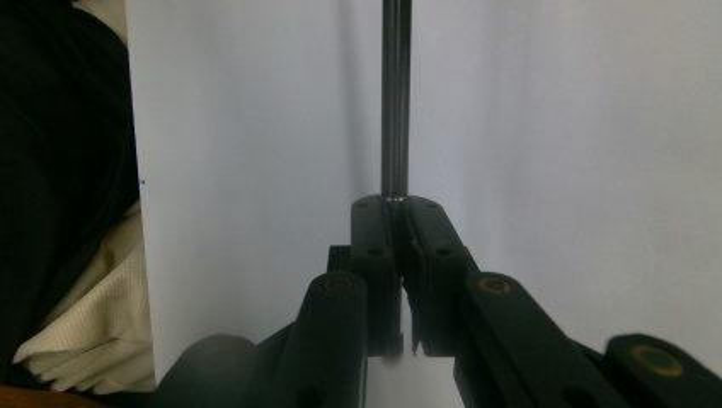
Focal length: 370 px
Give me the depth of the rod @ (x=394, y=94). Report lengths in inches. The camera is 3 in from the rod @ (x=394, y=94).
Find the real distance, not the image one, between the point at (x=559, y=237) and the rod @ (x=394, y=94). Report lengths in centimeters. approx 12 cm
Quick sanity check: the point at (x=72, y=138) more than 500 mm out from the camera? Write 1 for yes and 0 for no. 0
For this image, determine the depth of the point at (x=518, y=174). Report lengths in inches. Depth: 6 in.
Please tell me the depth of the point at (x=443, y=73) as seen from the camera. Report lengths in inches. Somewhere near 7 in.
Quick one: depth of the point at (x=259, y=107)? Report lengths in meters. I'd estimate 0.17 m.
